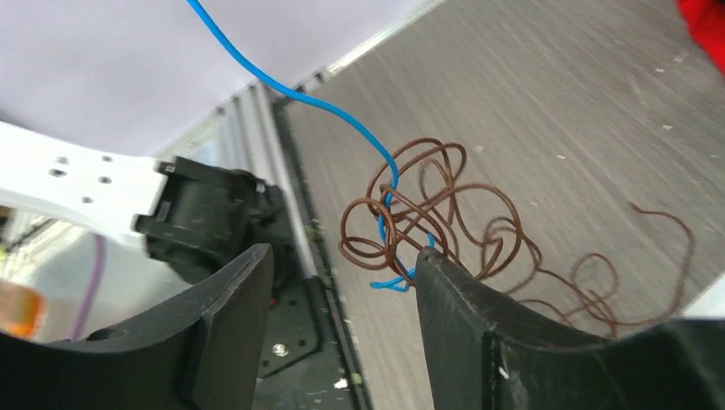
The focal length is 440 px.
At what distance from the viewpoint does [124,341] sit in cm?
6.5

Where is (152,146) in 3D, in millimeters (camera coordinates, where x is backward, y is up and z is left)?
(-655, 89, 320)

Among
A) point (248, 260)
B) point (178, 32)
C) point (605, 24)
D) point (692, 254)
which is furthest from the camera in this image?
point (178, 32)

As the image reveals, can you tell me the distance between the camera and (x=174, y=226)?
308 millimetres

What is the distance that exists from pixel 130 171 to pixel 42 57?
0.336m

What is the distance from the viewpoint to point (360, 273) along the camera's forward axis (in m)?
0.389

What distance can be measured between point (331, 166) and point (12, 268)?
624 mm

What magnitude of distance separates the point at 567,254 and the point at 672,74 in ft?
0.550

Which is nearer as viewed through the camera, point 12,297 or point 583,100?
point 583,100

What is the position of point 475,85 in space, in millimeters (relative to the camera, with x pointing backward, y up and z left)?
(-429, 117, -110)

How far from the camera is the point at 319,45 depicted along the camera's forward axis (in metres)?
0.614

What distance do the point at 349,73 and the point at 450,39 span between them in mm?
128

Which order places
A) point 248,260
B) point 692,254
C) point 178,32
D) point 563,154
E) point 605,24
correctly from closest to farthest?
point 248,260 < point 692,254 < point 563,154 < point 605,24 < point 178,32

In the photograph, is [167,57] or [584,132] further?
[167,57]

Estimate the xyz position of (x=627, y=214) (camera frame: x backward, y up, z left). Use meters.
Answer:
(-0.307, -0.007, -0.184)

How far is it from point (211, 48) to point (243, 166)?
17.0cm

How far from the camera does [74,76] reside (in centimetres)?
54.4

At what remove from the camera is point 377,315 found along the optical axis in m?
0.360

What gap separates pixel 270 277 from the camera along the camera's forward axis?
0.141 m

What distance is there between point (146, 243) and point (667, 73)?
16.38 inches

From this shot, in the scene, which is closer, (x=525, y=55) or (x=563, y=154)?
(x=563, y=154)

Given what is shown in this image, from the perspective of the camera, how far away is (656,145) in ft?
1.048

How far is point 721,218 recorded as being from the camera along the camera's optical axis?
11.00 inches
